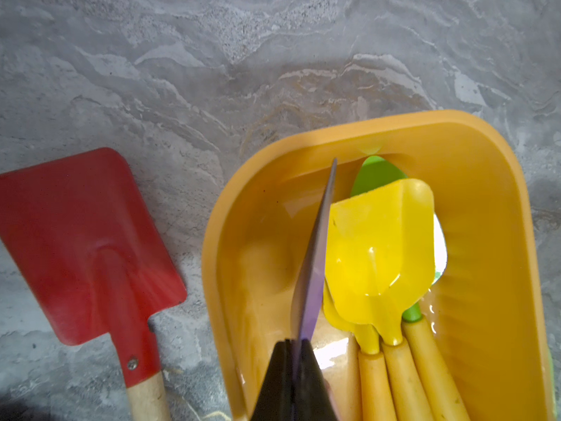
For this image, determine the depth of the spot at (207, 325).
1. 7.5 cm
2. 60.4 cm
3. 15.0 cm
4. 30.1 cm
3
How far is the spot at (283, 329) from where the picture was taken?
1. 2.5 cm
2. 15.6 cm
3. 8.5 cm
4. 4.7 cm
2
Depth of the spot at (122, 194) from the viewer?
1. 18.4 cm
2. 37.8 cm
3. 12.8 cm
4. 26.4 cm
3
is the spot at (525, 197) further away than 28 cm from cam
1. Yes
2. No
2
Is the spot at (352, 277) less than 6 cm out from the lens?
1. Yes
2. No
2
